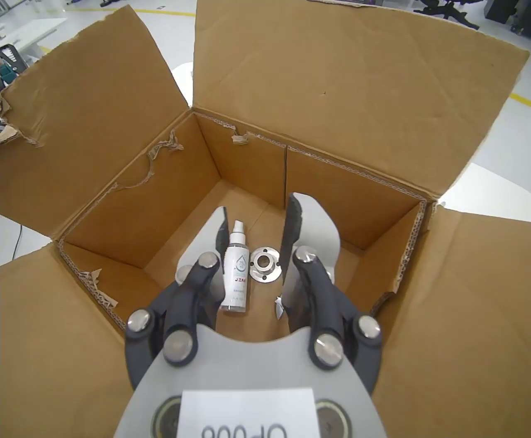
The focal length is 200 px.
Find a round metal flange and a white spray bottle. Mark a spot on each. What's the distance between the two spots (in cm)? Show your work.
Round metal flange: pixel (265, 264), depth ~ 30.9 cm
White spray bottle: pixel (235, 269), depth ~ 28.2 cm
Difference across the image ~ 4.4 cm
Depth difference = 30.9 - 28.2 = 2.7 cm
Distance = sqrt(difference across the image**2 + depth difference**2) = sqrt(4.4**2 + 2.7**2) = 5.2 cm
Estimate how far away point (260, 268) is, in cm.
29.4
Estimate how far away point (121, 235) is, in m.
0.265
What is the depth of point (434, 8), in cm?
166.0
